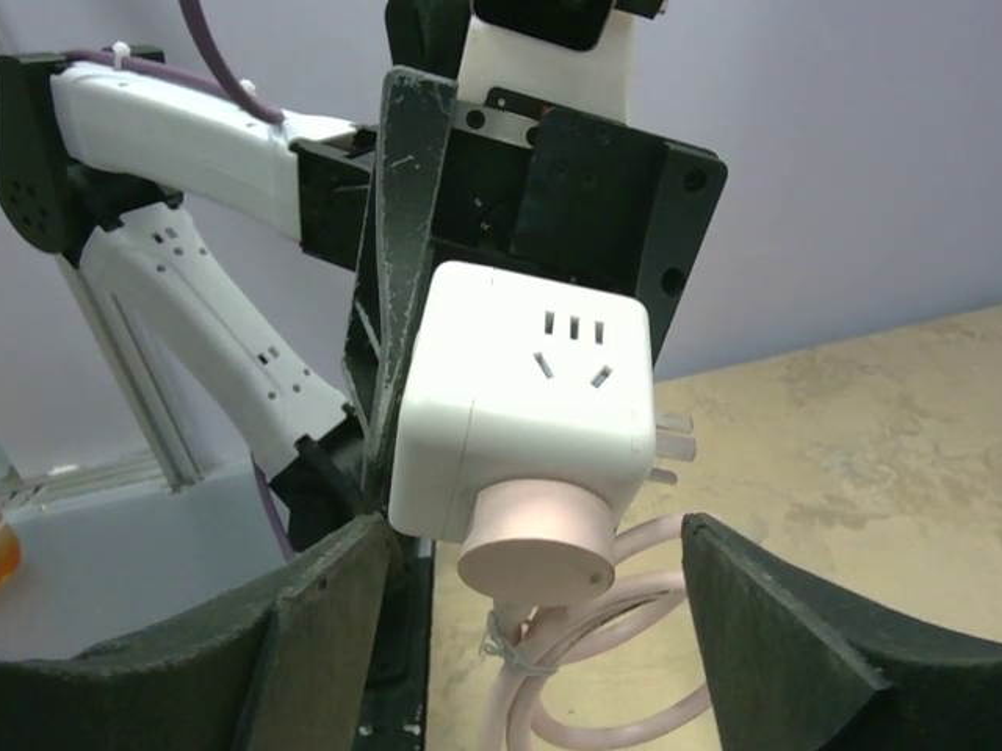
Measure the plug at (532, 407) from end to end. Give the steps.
Real size ≈ 7.9 cm
Endpoints: (491, 596), (559, 284)
Apparent size = √((559 - 491)² + (596 - 284)²) = 319 px
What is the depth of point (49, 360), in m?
0.844
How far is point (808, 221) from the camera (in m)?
0.758
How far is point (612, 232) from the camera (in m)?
0.227
